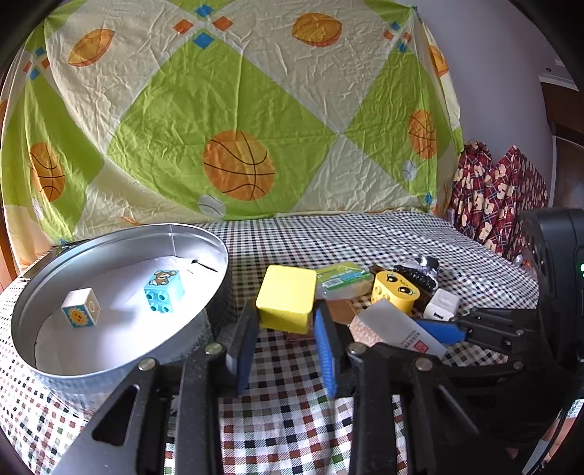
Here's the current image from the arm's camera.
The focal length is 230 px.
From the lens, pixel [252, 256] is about 355mm away.
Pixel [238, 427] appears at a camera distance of 113mm.
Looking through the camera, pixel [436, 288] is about 232mm away.
